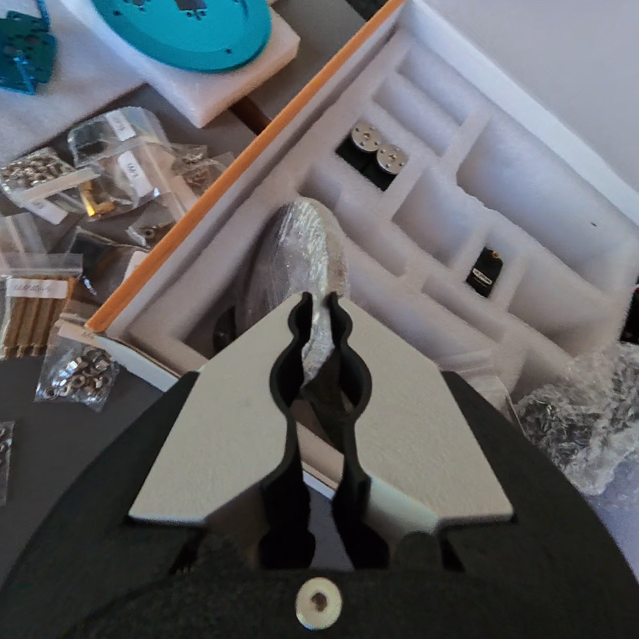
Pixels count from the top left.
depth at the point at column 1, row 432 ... 19.8 cm
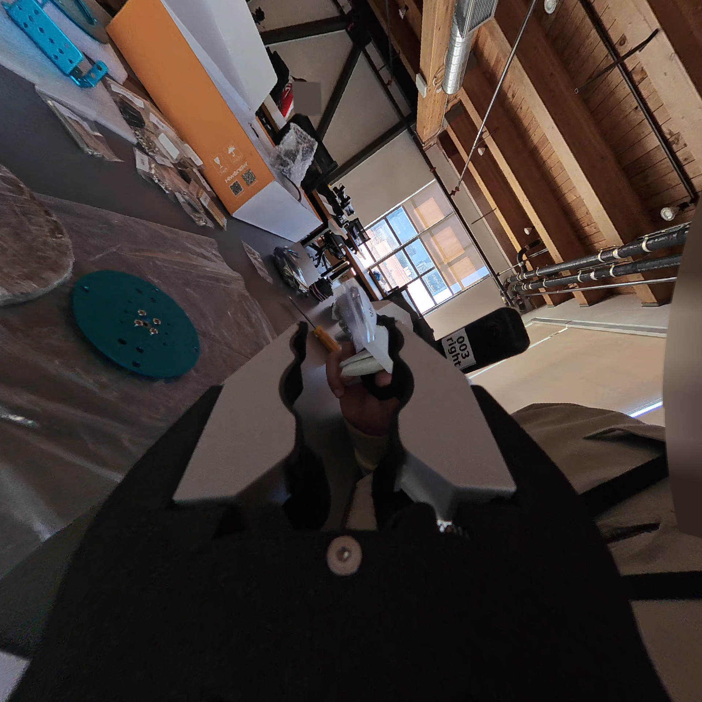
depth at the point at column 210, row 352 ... 24.0 cm
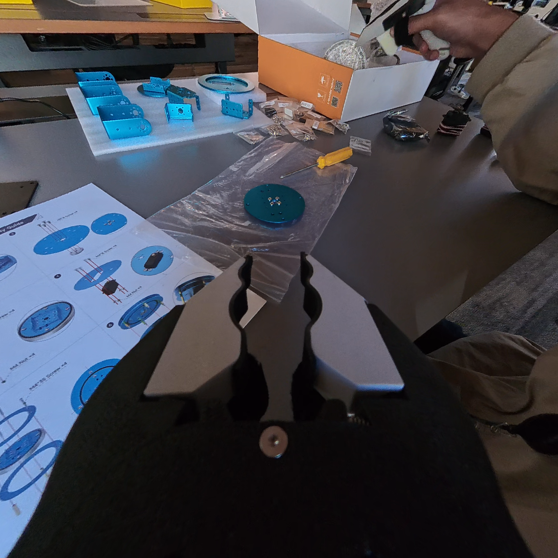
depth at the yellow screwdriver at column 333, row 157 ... 37.4 cm
